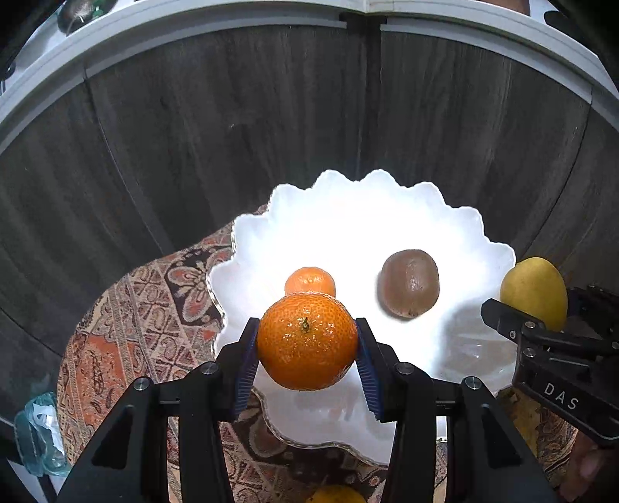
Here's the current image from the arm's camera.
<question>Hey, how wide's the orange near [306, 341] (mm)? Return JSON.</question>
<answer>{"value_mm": 43}</answer>
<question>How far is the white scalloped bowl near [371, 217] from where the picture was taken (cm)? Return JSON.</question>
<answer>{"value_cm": 26.6}</answer>
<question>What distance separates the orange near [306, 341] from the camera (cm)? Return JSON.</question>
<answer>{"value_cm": 8.8}</answer>
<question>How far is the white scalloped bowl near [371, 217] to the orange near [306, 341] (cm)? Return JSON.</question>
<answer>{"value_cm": 21.1}</answer>
